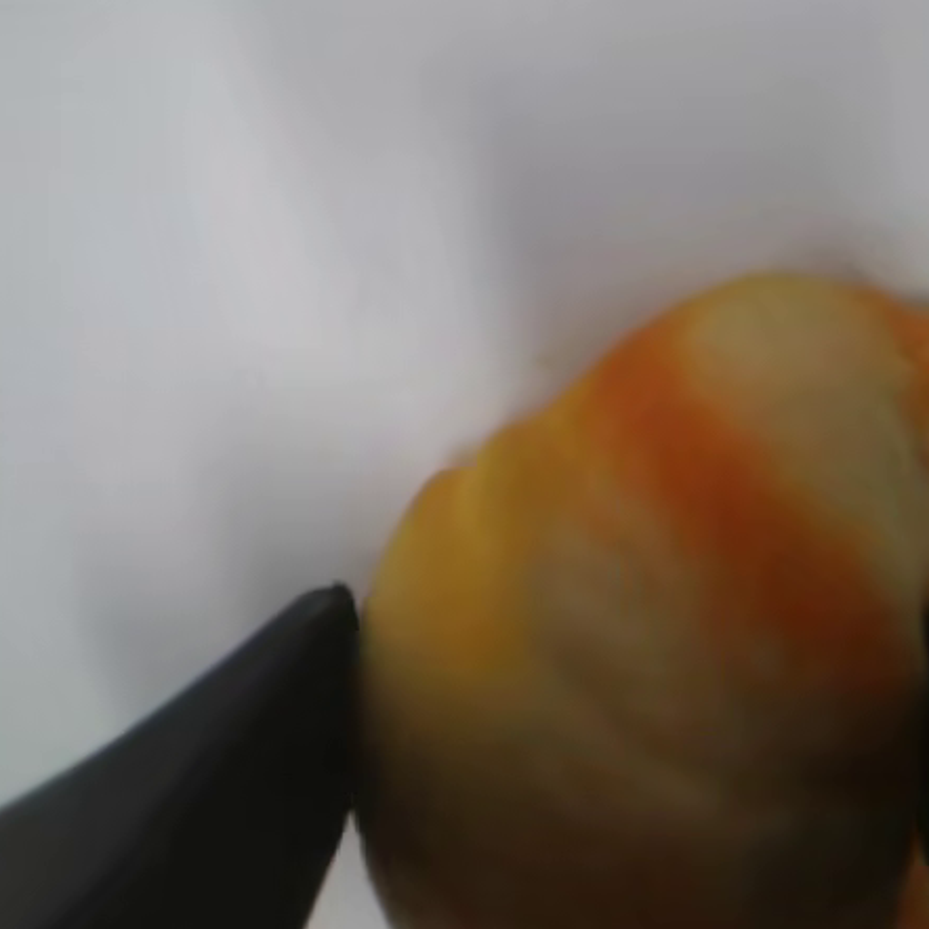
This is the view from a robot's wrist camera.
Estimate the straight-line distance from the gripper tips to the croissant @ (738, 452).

34 mm in a straight line.

